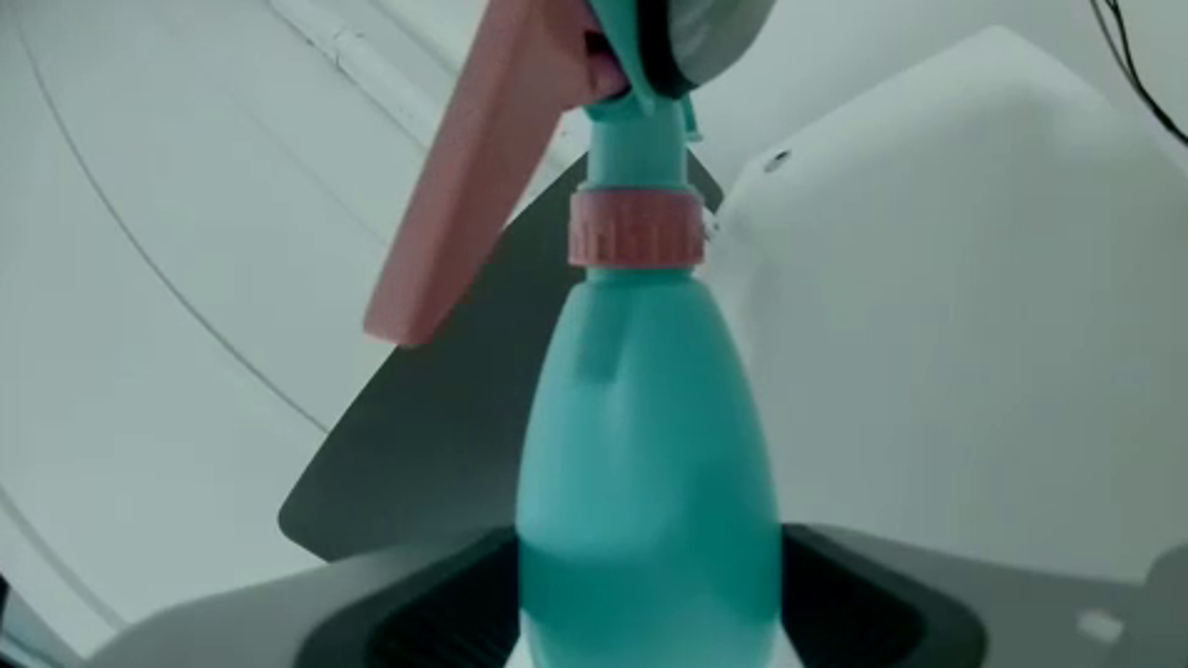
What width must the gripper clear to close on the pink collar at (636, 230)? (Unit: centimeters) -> About 1.4 cm
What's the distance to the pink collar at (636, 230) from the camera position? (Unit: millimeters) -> About 66 mm
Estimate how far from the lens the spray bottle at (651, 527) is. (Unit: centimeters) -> About 6.4 cm
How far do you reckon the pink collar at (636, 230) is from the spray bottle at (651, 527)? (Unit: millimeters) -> About 54 mm
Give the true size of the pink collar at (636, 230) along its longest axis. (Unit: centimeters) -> About 2.7 cm
